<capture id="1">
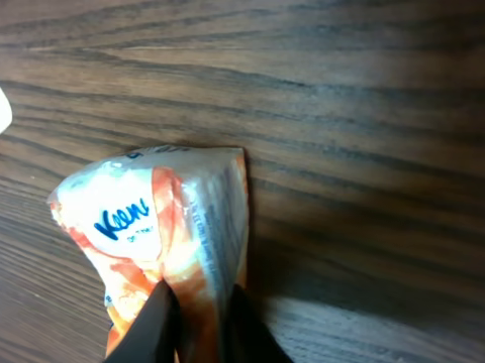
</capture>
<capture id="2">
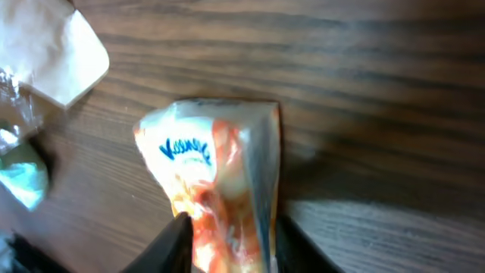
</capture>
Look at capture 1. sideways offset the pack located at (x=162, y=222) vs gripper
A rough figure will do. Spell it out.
left by one centimetre
